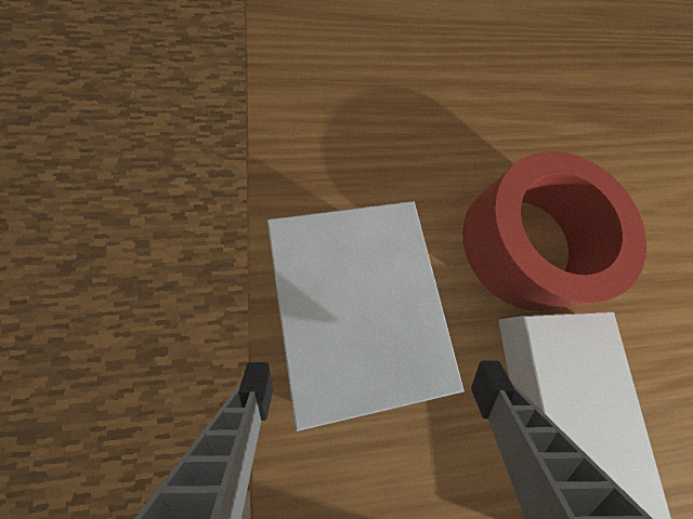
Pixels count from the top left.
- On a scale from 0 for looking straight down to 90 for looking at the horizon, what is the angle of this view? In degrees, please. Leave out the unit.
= 17
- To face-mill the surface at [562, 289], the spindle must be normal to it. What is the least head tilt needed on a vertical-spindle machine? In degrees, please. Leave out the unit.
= 0
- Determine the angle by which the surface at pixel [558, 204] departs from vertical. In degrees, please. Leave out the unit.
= 0
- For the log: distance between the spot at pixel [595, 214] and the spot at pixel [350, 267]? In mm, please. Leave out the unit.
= 205
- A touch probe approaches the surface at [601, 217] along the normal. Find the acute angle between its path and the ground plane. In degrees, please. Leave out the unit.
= 0
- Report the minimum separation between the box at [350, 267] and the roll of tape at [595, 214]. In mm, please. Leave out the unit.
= 62
